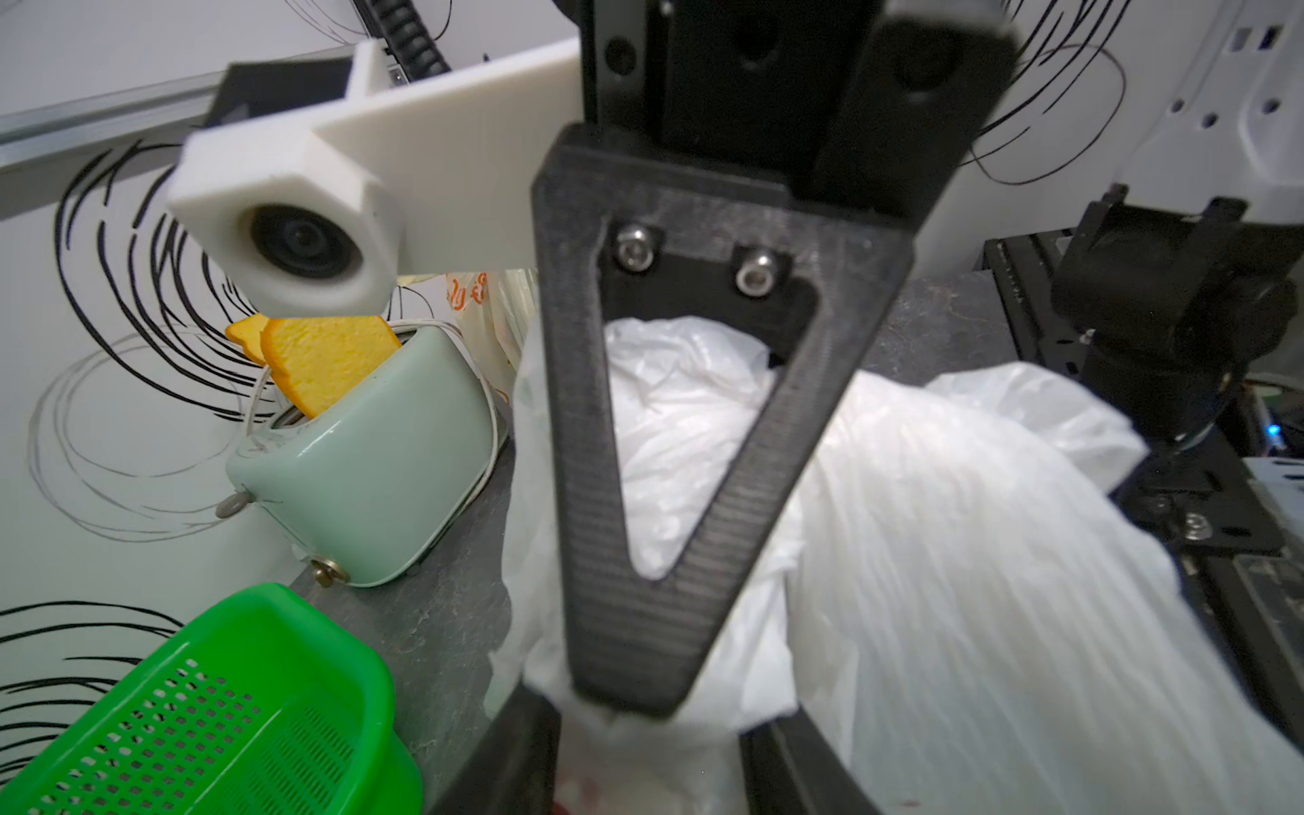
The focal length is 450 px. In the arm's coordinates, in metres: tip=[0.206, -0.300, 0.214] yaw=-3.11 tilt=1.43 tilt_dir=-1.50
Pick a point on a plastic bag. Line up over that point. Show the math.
Plastic bag: pixel (1012, 674)
Going straight down, the gripper lands at: (648, 668)
Error right in the picture: about 0.061 m
Error up in the picture: about -0.014 m
Picture right, in the arm's axes = (cos(yaw), sin(yaw)) = (cos(-3.11), sin(-3.11)) = (-1.000, -0.032)
Picture up, in the arm's axes = (-sin(yaw), cos(yaw)) = (0.032, -1.000)
Move = error right * picture right + error up * picture up = 0.061 * (-1.000, -0.032) + (-0.014) * (0.032, -1.000) = (-0.061, 0.012) m
New position = tip + move = (0.206, -0.300) + (-0.061, 0.012) = (0.145, -0.288) m
Distance to move = sqrt((-0.061)^2 + 0.012^2) = 0.062 m
Lined up to begin with (within 0.02 m)? 0.062 >= 0.02, so no
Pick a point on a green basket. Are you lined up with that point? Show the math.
Green basket: pixel (251, 720)
Going straight down, the gripper lands at: (648, 668)
Error right in the picture: about -0.394 m
Error up in the picture: about 0.113 m (measured parallel to the ground, though from here the point appears below the landing spot)
Picture right, in the arm's axes = (cos(yaw), sin(yaw)) = (cos(-3.11), sin(-3.11)) = (-1.000, -0.032)
Picture up, in the arm's axes = (-sin(yaw), cos(yaw)) = (0.032, -1.000)
Move = error right * picture right + error up * picture up = -0.394 * (-1.000, -0.032) + 0.113 * (0.032, -1.000) = (0.398, -0.100) m
New position = tip + move = (0.206, -0.300) + (0.398, -0.100) = (0.604, -0.400) m
Distance to move = sqrt(0.398^2 + (-0.100)^2) = 0.410 m
Lined up (within 0.02 m)? 0.410 >= 0.02, so no
